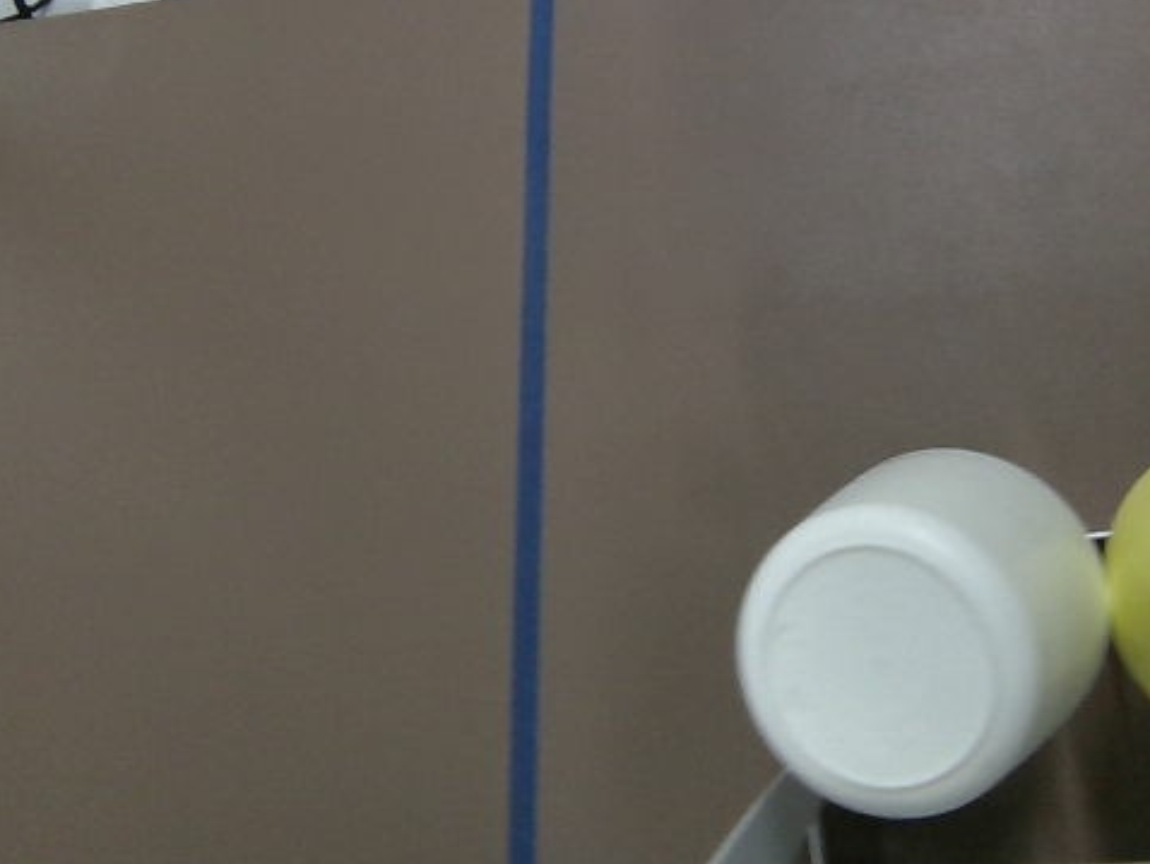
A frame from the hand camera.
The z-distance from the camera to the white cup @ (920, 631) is 20 cm.
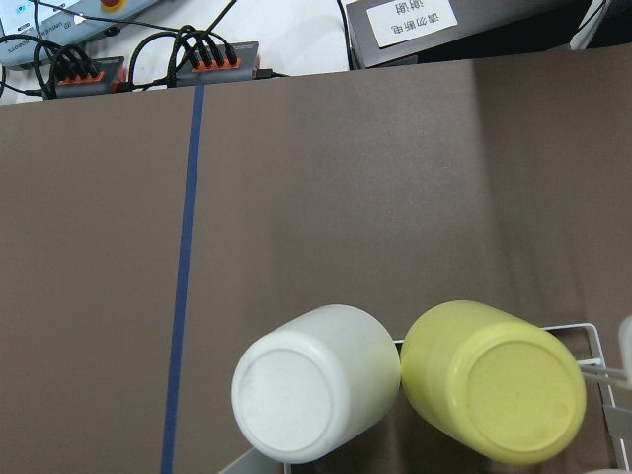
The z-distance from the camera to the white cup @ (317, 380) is 20 cm.
